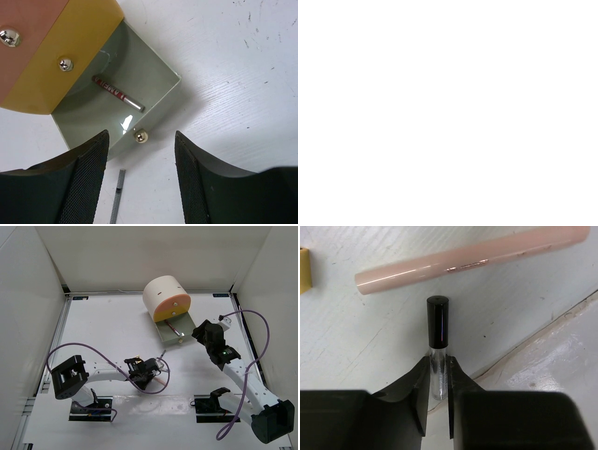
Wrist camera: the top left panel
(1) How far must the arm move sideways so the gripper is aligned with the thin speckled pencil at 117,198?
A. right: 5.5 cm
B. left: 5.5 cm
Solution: B.
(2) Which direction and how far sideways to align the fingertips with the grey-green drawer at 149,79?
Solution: right: 0.5 cm
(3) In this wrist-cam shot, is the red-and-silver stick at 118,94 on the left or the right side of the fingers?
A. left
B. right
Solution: A.
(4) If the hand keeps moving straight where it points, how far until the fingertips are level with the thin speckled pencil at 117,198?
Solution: 1.4 cm
